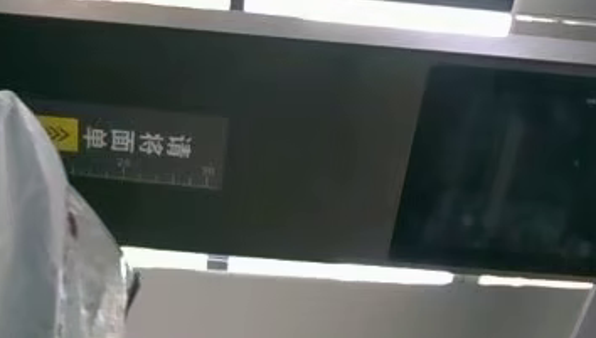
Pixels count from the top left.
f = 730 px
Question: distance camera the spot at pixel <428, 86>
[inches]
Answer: Estimated at 16.2 in.

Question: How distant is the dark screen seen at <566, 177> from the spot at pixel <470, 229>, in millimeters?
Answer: About 64 mm apart.

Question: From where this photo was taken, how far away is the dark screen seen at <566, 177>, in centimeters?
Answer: 44.7 cm from the camera.

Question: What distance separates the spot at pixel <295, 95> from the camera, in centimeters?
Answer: Somewhere near 40.7 cm.

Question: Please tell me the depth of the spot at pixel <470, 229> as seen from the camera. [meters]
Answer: 0.460 m, roughly.

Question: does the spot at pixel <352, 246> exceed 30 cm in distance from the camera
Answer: Yes

